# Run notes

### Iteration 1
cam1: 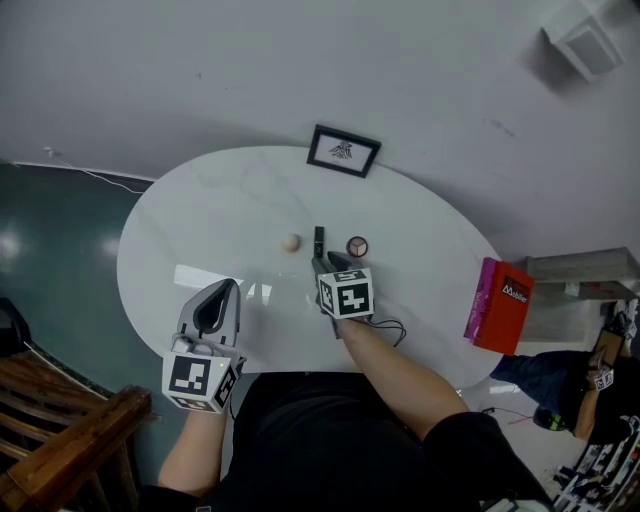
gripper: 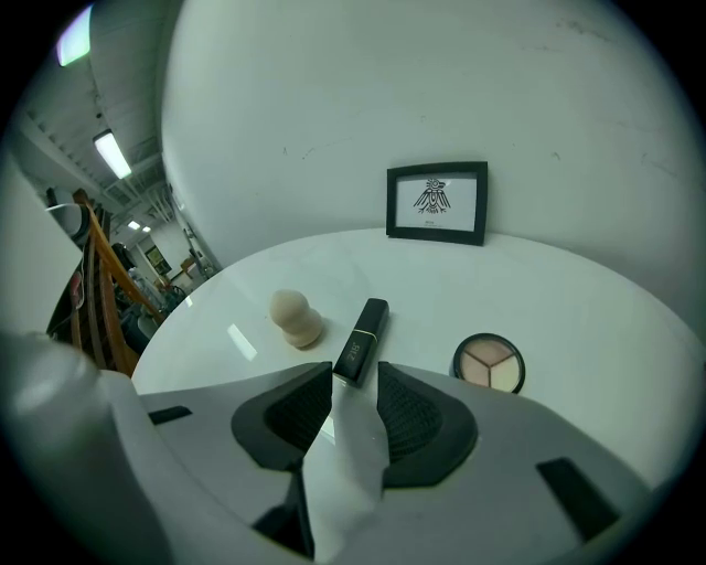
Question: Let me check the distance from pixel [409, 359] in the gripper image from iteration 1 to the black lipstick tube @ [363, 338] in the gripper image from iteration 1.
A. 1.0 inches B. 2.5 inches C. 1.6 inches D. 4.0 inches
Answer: C


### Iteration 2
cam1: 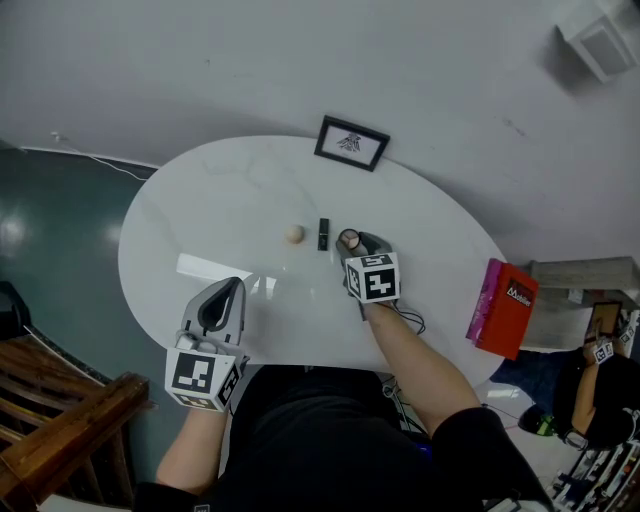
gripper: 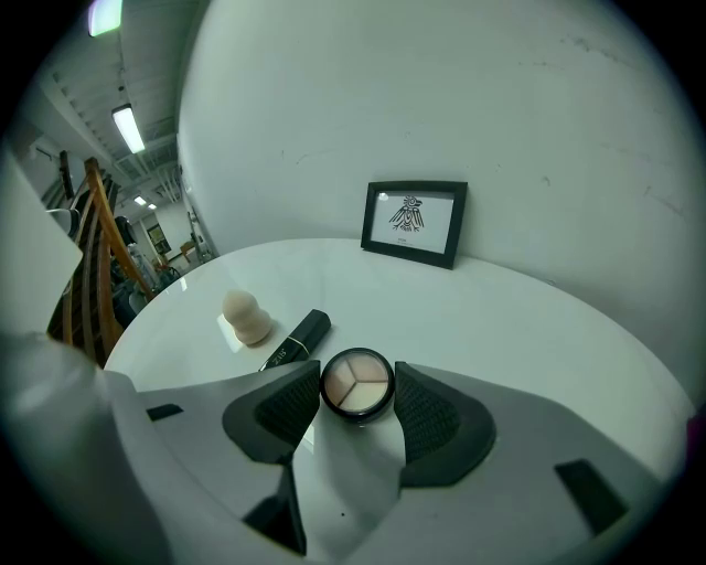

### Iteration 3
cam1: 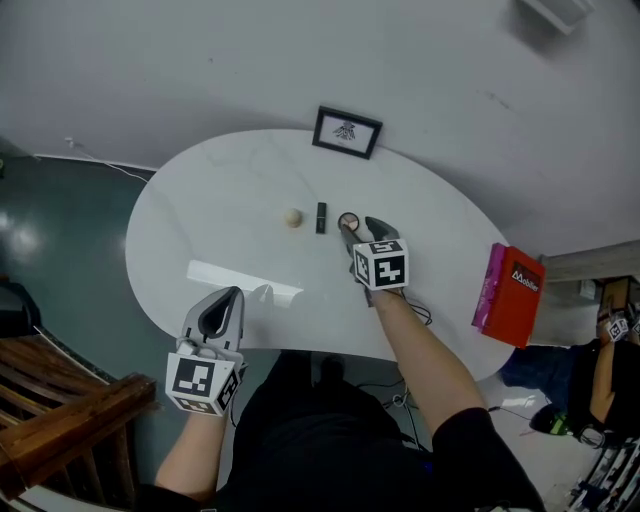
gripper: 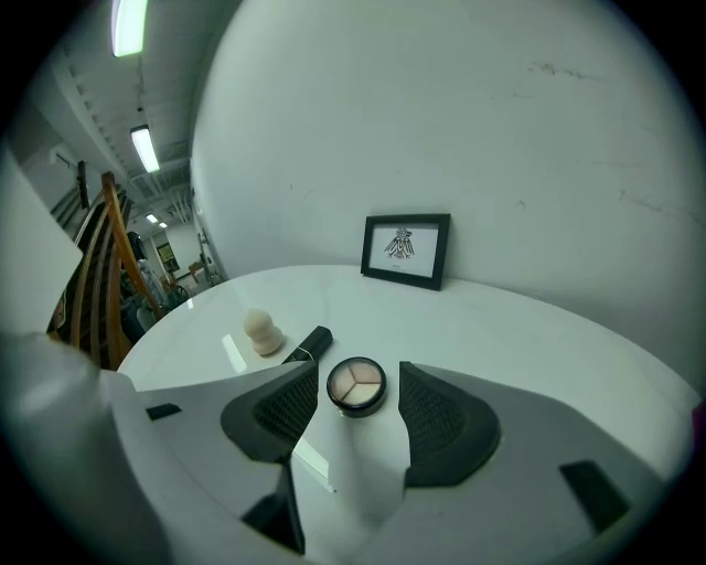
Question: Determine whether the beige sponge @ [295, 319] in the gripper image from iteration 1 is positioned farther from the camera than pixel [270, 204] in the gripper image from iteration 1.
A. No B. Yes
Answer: A

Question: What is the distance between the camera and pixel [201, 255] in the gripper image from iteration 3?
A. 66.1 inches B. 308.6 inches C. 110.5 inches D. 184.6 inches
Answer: C

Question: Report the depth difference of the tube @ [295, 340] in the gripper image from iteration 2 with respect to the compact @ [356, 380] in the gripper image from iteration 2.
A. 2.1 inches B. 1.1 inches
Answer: B

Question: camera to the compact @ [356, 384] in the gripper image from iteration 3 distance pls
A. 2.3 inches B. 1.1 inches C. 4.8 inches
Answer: C

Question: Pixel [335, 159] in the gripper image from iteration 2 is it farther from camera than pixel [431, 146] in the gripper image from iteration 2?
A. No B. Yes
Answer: B

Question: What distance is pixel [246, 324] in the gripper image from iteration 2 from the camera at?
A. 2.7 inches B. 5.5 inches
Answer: B

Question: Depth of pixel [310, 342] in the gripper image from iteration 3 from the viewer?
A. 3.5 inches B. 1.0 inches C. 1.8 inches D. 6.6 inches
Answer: D

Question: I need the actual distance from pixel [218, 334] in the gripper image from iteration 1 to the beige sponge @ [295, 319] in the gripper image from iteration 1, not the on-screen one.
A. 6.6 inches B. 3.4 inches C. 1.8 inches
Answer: A

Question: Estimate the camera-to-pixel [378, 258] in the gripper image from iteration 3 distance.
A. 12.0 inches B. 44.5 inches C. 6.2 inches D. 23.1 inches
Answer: A

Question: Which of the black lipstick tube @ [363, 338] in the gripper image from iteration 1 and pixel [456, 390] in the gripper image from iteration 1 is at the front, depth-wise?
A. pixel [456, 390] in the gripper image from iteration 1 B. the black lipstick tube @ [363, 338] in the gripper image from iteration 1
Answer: A

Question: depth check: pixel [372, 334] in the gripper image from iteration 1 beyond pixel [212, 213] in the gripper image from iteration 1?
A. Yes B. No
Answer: B

